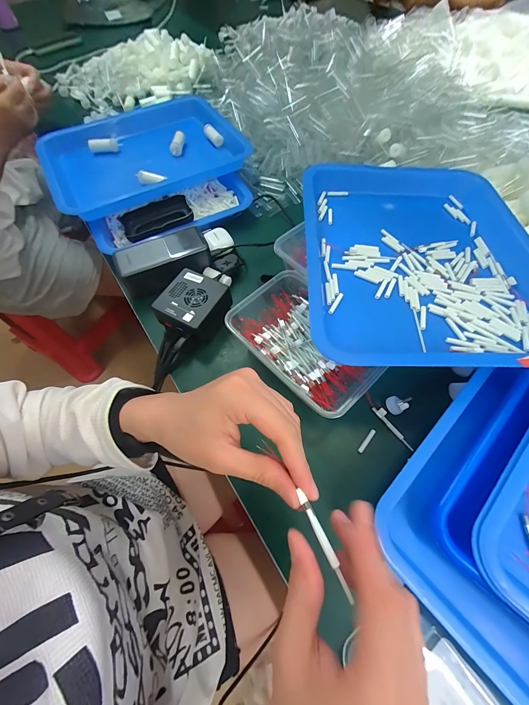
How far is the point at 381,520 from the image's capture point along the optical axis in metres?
0.241

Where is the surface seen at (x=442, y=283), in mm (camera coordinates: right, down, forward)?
(206, -80, 330)

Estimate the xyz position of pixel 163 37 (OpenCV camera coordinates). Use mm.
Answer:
(-269, -843, 761)

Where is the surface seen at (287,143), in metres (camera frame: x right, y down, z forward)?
(0.042, -0.389, 0.531)

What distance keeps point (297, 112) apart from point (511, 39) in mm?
549

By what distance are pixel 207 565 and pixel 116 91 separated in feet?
3.229

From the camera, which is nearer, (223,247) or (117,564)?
(117,564)

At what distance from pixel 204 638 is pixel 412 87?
3.141 feet

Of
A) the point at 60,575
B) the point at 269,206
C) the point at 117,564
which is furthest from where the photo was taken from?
the point at 269,206

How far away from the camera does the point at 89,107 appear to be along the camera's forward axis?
26.80 inches

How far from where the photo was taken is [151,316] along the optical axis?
17.89 inches

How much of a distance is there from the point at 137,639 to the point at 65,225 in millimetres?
975

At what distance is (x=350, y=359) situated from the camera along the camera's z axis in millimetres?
257

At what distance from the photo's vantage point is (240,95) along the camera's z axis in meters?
0.611

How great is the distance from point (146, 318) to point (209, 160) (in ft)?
1.153

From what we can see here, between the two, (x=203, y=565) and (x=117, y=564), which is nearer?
(x=117, y=564)

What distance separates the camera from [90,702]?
6.53 inches

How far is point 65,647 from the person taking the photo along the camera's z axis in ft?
0.578

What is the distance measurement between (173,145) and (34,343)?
0.990m

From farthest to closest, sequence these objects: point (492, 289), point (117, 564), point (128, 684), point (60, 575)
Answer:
point (492, 289)
point (117, 564)
point (128, 684)
point (60, 575)

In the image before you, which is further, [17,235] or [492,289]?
[17,235]

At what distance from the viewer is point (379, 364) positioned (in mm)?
251

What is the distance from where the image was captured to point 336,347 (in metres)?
0.266
